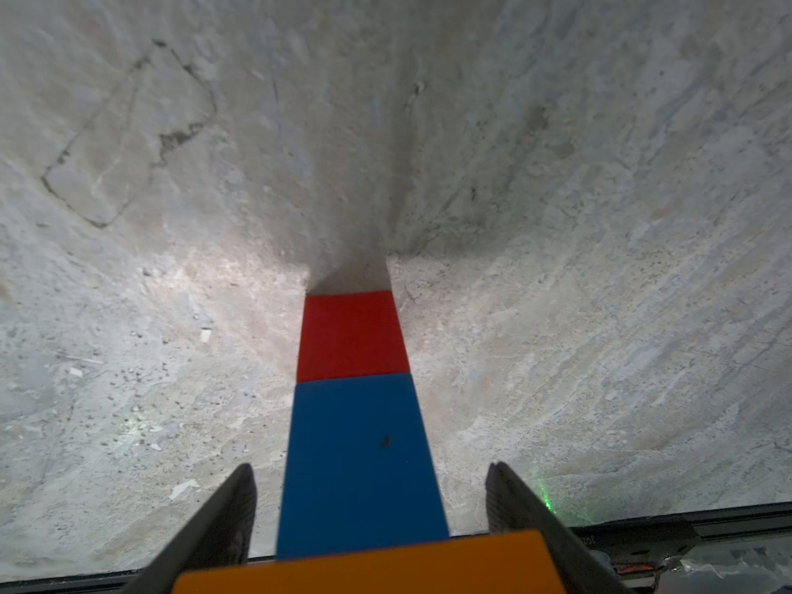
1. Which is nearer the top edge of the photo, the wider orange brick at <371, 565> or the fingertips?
The fingertips
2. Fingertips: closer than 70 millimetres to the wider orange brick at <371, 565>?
Yes
